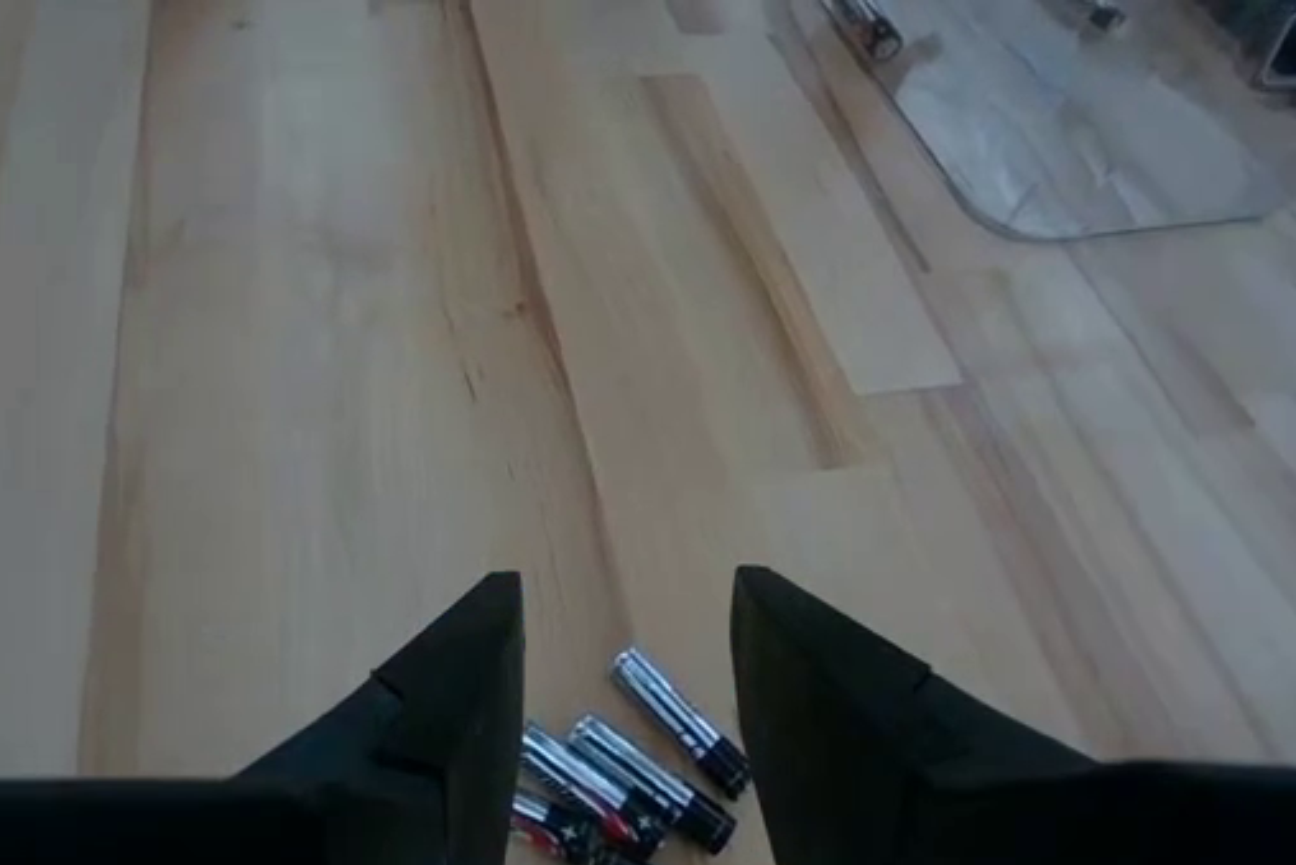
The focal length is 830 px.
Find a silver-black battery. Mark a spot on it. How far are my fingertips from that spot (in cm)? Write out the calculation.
Where the fingertips would meet: pixel (613, 603), depth ≈ 10.9 cm
Silver-black battery: pixel (715, 754), depth ≈ 20.0 cm
Forward = object depth − fingertip depth = 20.0 − 10.9 = 9.1 cm
Right of the fingertips ≈ 3.3 cm
Down from the fingertips ≈ 5.2 cm
Total distance = √(forward² + right² + down²) = √(9.1² + 3.3² + 5.2²) = 11.0 cm
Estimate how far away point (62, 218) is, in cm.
28.4
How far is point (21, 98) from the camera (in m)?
0.316
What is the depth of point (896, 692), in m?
0.070
